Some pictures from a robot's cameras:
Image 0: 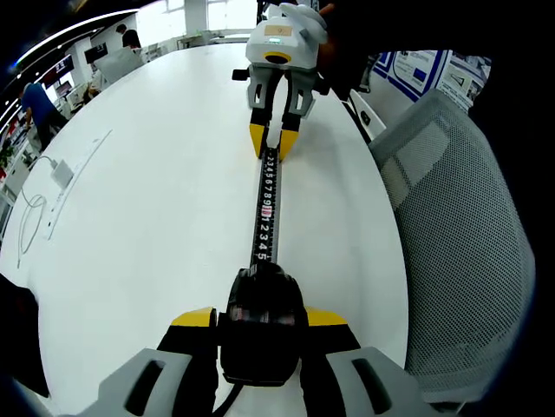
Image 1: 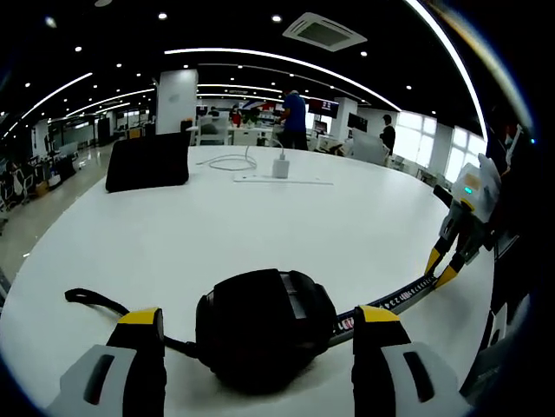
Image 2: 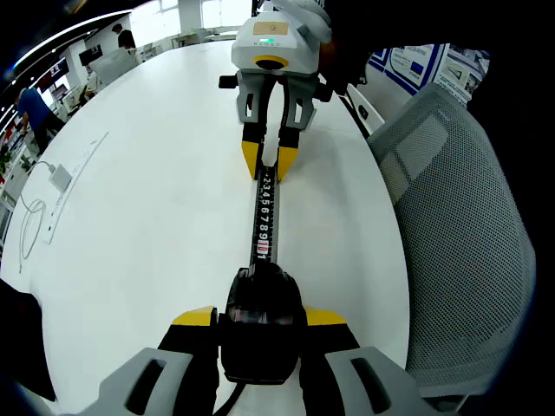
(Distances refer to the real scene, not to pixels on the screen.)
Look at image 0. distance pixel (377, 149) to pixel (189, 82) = 0.551 metres.
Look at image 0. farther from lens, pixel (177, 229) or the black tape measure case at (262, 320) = Pixel (177, 229).
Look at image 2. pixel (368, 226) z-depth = 0.205 metres.
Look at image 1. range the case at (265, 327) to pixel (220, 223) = 0.225 metres.
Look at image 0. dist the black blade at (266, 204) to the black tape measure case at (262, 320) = 0.143 metres.
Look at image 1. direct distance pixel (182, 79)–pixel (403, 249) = 5.878 metres.
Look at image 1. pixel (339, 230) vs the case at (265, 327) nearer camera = The case at (265, 327).
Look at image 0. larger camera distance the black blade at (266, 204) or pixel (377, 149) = Pixel (377, 149).
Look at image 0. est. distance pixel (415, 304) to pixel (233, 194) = 0.286 metres.
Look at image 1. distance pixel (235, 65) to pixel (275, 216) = 5.372 metres.
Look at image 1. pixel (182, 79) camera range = 3.654 metres.
